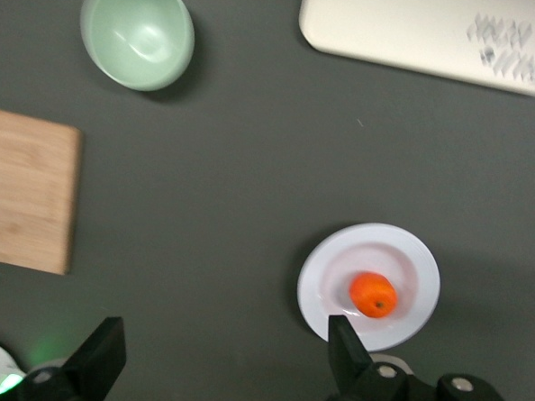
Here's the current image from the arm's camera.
[INFO] the orange sideways correction: 19.6cm to the right.
[INFO] tool tip to the orange along axis: 35.3cm.
